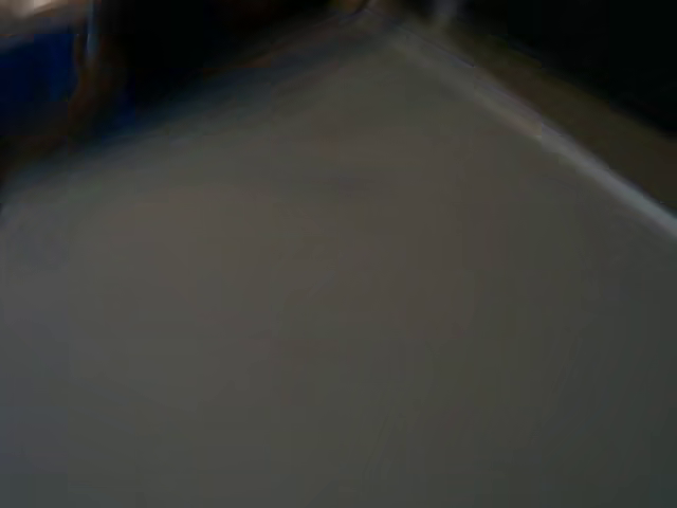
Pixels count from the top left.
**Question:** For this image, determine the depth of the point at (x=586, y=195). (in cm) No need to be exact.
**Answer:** 62 cm

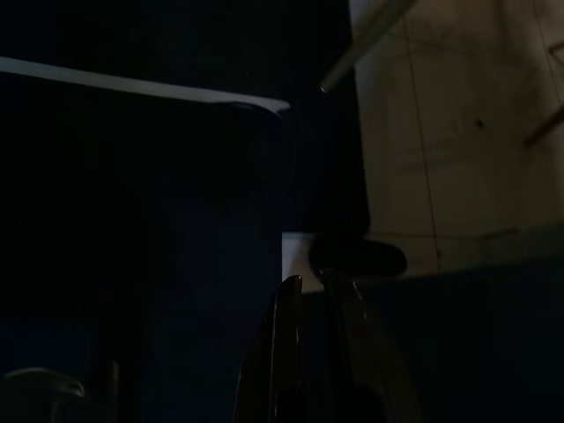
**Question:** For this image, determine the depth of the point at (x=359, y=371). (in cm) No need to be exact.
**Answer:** 7 cm

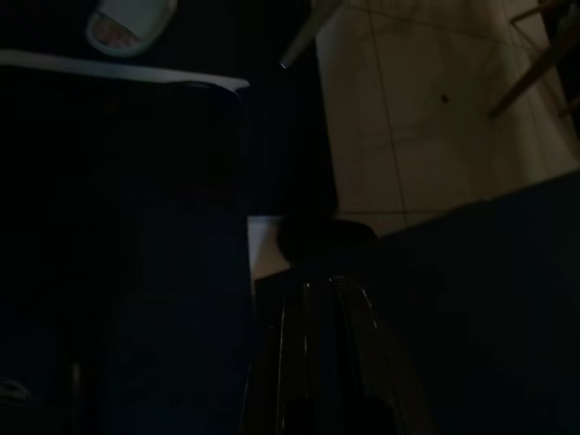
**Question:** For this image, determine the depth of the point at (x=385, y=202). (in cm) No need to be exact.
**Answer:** 88 cm

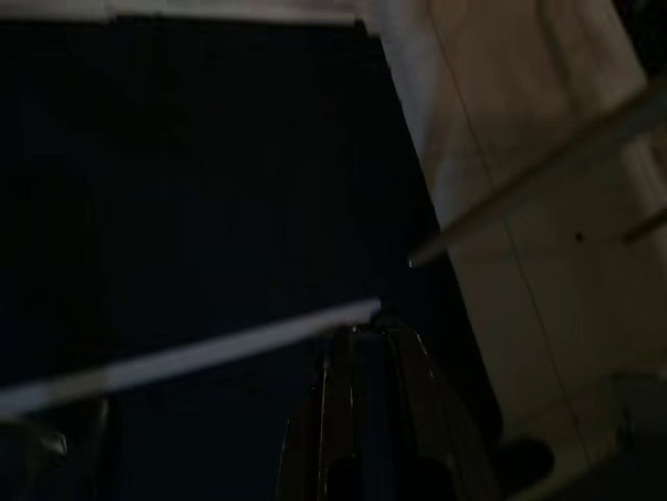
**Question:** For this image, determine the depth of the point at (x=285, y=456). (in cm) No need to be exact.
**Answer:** 7 cm

